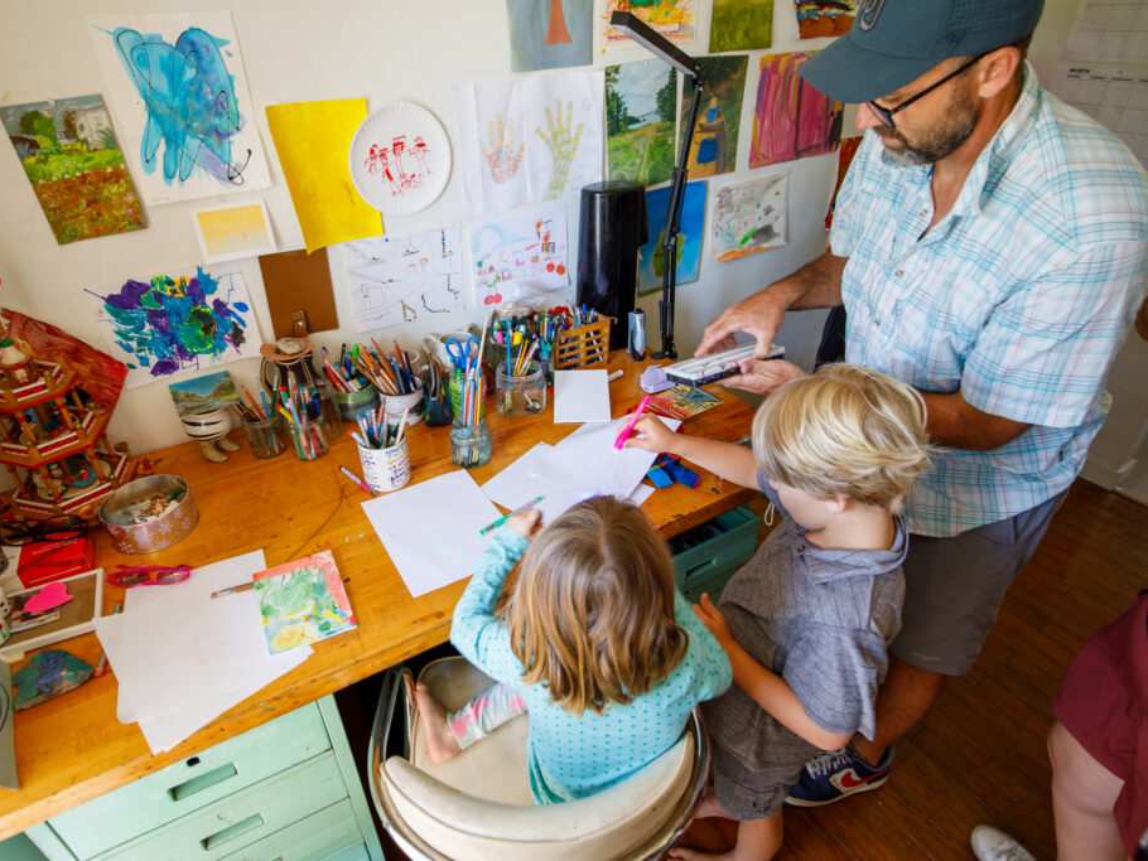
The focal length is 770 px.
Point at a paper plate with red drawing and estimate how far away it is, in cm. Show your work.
Pixel: (400, 159)
Edge pixels: (396, 214), (404, 102)
Apparent span = √((404 − 396)² + (214 − 102)²) = 112 px
Real span ≈ 21.3 cm
Depth = focal length × real span / apparent span = 770 × 21.3 / 112 = 146.4 cm
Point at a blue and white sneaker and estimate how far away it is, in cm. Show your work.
Pixel: (838, 777)
Edge pixels: (785, 799), (895, 755)
Apparent span = √((895 − 785)² + (799 − 755)²) = 118 px
Real span ≈ 24.0 cm
Depth = focal length × real span / apparent span = 770 × 24.0 / 118 = 156.6 cm
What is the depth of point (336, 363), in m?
1.572
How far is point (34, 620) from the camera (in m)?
1.131
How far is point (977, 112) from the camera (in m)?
1.183
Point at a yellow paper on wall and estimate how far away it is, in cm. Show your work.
Pixel: (323, 169)
Edge pixels: (305, 102), (341, 241)
Apparent span = √((341 − 305)² + (241 − 102)²) = 144 px
Real span ≈ 26.1 cm
Depth = focal length × real span / apparent span = 770 × 26.1 / 144 = 139.6 cm
